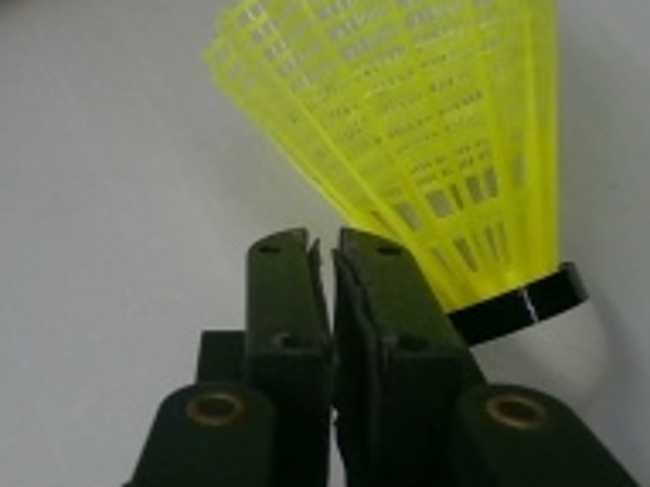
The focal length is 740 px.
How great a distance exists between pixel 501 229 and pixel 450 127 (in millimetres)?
15

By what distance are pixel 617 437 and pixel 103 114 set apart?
4.88 inches

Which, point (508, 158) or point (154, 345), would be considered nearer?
point (508, 158)

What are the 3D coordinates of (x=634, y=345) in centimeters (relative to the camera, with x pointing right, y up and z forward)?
(5.5, -1.8, 14.0)

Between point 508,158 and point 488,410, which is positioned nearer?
point 488,410

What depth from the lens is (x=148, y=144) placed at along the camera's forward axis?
0.533 ft

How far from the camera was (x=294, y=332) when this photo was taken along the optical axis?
76 millimetres

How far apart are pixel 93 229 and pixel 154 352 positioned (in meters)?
0.031

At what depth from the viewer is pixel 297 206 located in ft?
0.507

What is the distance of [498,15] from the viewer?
0.093m

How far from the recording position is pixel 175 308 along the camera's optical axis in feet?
0.483

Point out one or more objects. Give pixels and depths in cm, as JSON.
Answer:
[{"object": "shuttlecock", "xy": [427, 97], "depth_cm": 9.4}]

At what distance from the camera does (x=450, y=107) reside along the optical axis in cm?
9.5

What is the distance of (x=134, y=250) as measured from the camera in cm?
15.3

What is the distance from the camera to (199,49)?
0.562ft

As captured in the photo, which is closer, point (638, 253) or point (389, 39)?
point (389, 39)

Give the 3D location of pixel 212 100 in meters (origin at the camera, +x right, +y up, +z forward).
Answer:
(-0.026, 0.032, 0.166)
